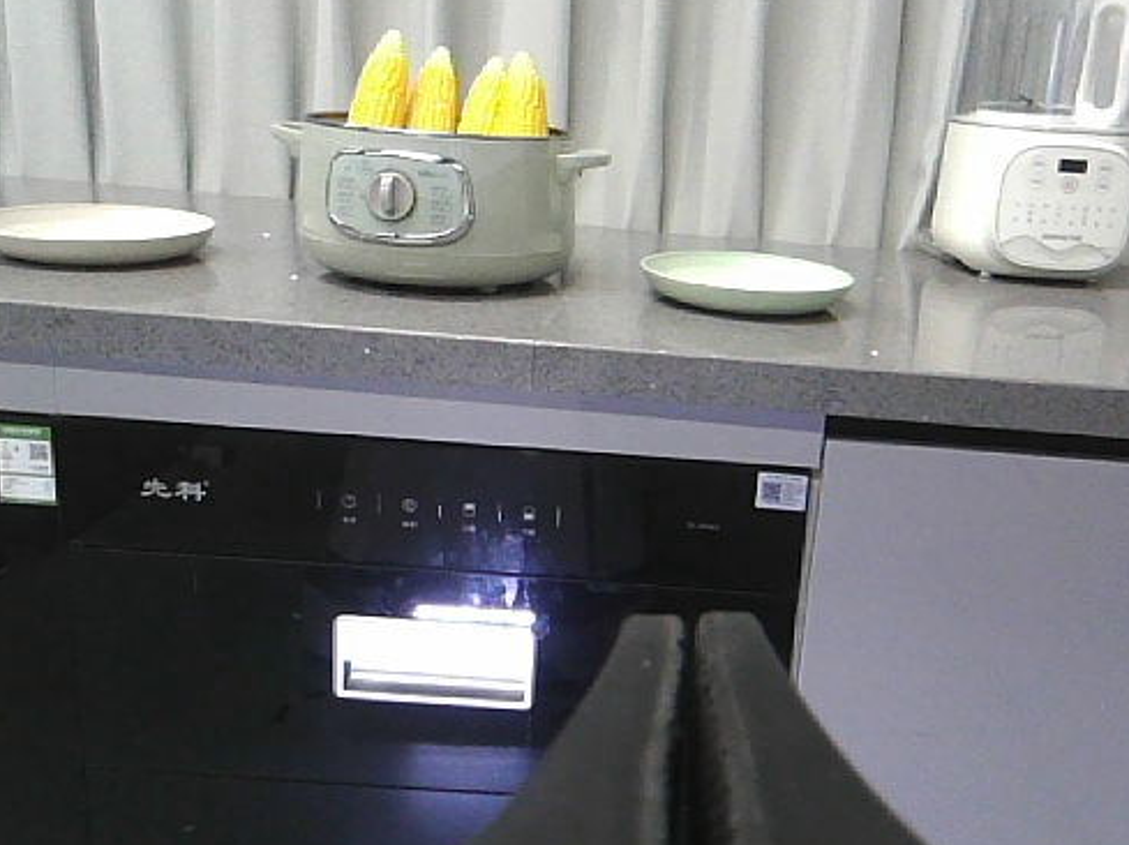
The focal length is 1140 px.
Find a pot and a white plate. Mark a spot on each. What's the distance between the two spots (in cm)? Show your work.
Pot: at (400, 206), depth: about 92.6 cm
White plate: at (19, 236), depth: about 95.0 cm
Difference across the image: about 32.0 cm
Depth difference = 95.0 - 92.6 = 2.4 cm
Total distance = sqrt(difference across the image^2 + depth difference^2) = sqrt(32.0^2 + 2.4^2) = 32.1 cm
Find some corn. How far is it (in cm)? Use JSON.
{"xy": [379, 102], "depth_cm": 105.4}
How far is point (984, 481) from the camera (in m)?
0.893
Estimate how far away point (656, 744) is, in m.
0.089
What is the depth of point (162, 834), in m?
1.002
